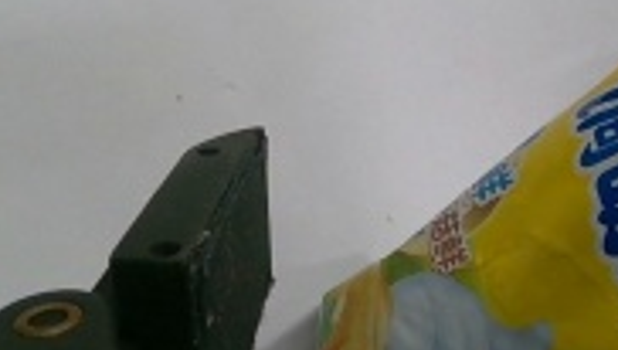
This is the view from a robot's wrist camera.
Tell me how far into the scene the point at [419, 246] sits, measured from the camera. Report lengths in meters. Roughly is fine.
0.16
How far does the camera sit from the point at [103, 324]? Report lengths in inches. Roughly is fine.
3
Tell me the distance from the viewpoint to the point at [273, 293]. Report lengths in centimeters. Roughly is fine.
21
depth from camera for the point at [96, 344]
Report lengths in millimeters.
67
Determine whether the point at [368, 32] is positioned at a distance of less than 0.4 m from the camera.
yep
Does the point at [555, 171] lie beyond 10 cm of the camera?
yep
